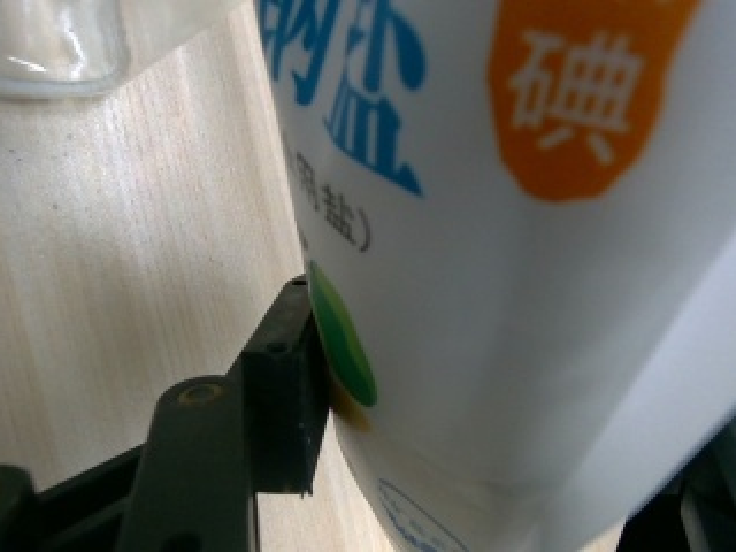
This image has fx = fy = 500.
Question: How far off is point x=175, y=58 from whoever took this picture? No need to be exact. Reply in plain English.
Answer: I'd estimate 16 centimeters.

Question: Please identify which of point x=231, y=88 and point x=688, y=44 is nearest the camera. Reply in plain English.
Answer: Point x=688, y=44 is closest.

Question: How far is it from point x=175, y=58 over to point x=231, y=88? No need to be exact. Reply in plain English.
Answer: 2 centimeters or so.

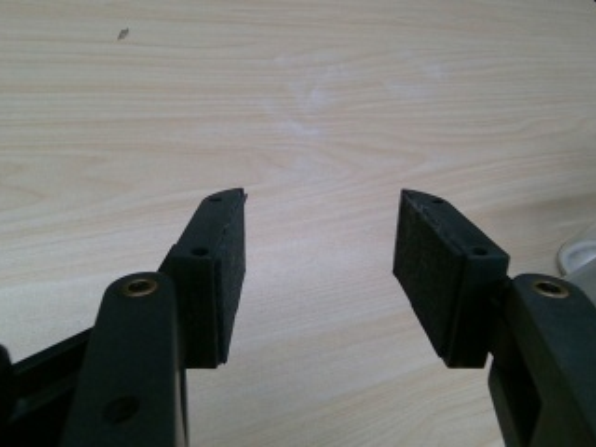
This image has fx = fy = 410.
Question: How far off is point x=254, y=418 from whoever took this picture? No need to be exact. Reply in plain English.
Answer: I'd estimate 17 centimeters.

Question: Please identify which of point x=252, y=308 and point x=215, y=427 is nearest the camera. Reply in plain English.
Answer: Point x=215, y=427 is closest.

Question: How far is it from point x=345, y=187 over to point x=541, y=239? No need to be exact. Reply in plain English.
Answer: 14 centimeters or so.

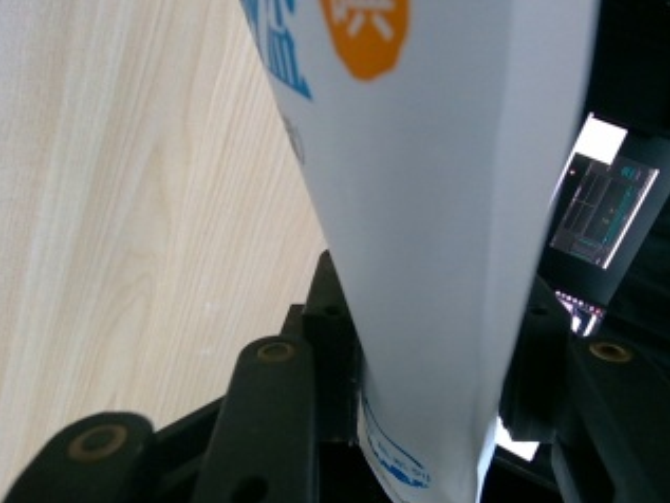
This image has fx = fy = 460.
Question: How far off is point x=335, y=415 from whoever took this picture? No need to be exact. Reply in plain English.
Answer: I'd estimate 8 centimeters.

Question: Please identify which of point x=461, y=362 and point x=125, y=138 is nearest the camera. Reply in plain English.
Answer: Point x=461, y=362 is closest.

Question: How far is it from point x=520, y=387 over to point x=225, y=140? No need to be exact. Reply in plain English.
Answer: 24 centimeters or so.

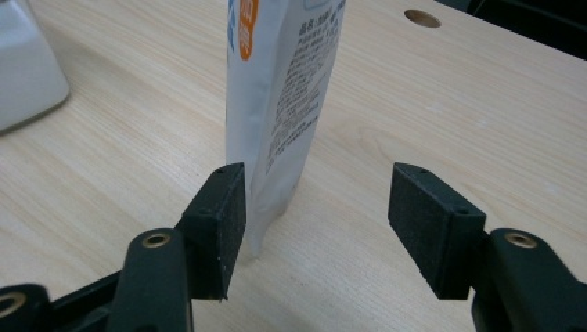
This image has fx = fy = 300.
Question: How far off is point x=424, y=111 from whoever took this picture? No need to be exact. Reply in plain English.
Answer: I'd estimate 26 centimeters.

Question: Please identify which of point x=393, y=62 and point x=432, y=168 is nearest the camera. Reply in plain English.
Answer: Point x=432, y=168 is closest.

Question: How far is it from point x=115, y=186 over to point x=460, y=137? No need to be exact. Reply in plain English.
Answer: 25 centimeters or so.

